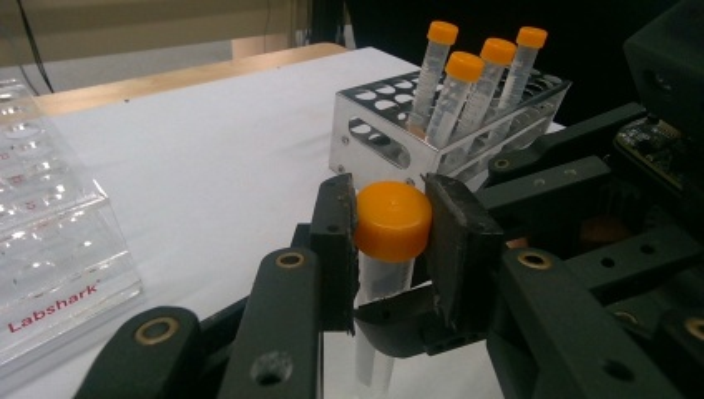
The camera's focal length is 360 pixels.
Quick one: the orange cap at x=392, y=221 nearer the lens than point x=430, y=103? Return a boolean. true
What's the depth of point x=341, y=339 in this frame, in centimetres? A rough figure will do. approximately 20 centimetres
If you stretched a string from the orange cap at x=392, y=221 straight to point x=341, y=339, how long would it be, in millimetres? approximately 136 millimetres
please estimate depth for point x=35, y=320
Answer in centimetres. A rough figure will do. approximately 17 centimetres
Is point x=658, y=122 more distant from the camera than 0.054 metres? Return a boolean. true
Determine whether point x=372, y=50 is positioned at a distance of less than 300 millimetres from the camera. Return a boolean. false
